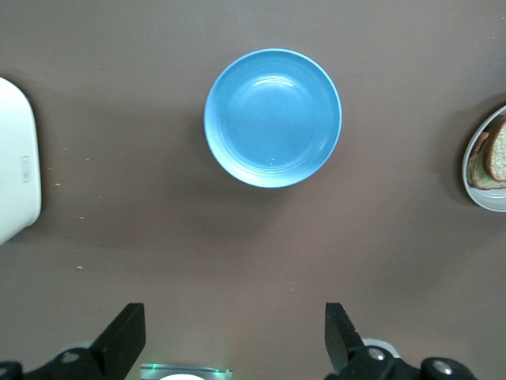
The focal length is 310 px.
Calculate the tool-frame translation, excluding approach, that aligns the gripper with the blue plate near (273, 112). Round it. Right by 1 inch; up by 6 inches
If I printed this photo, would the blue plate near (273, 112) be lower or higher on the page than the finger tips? Higher
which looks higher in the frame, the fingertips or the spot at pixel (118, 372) The fingertips
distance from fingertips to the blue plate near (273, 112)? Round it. About 14 inches
